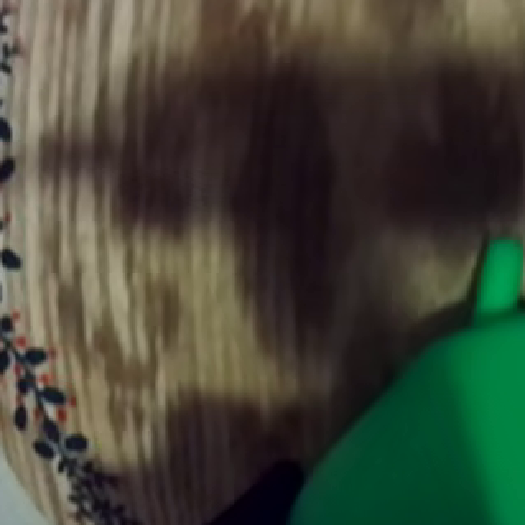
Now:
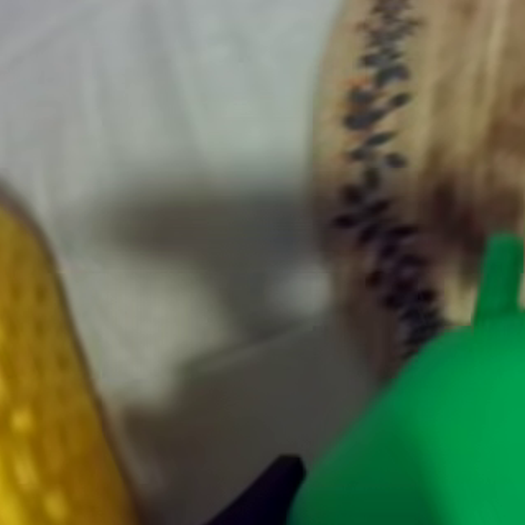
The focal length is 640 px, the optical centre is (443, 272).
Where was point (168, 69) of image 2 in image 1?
out of view
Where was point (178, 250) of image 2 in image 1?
out of view
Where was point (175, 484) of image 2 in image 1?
out of view
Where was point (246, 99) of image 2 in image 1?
out of view
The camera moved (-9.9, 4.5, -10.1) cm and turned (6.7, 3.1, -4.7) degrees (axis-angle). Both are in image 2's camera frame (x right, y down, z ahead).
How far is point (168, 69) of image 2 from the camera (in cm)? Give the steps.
Same point in image 1: out of view, so can't triangulate
Estimated depth ≈ 24.6 cm
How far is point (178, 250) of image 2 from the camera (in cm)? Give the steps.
Same point in image 1: out of view, so can't triangulate
Estimated depth ≈ 24.8 cm
